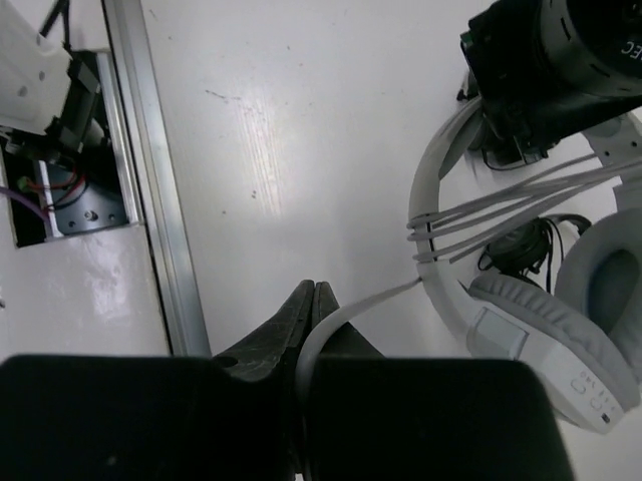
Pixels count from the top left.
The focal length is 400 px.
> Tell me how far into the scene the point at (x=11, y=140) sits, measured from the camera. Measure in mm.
308 millimetres
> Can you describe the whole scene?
A black gripper reaches over a scuffed white surface, with a pale, thin strip curving up from it. White headphones with grey padding lie on the right beside some black equipment, and several pale strands cross the headband. On the left, a metal rail runs along the surface near an opening with coloured wires.
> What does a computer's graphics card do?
It processes and produces the images shown on the screen.
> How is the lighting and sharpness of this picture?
Dim lighting, slightly soft and grainy
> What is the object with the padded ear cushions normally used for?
Listening to audio
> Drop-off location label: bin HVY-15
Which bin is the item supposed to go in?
Bin HVY-15
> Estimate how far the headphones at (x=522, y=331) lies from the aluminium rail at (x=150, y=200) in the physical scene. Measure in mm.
392 millimetres
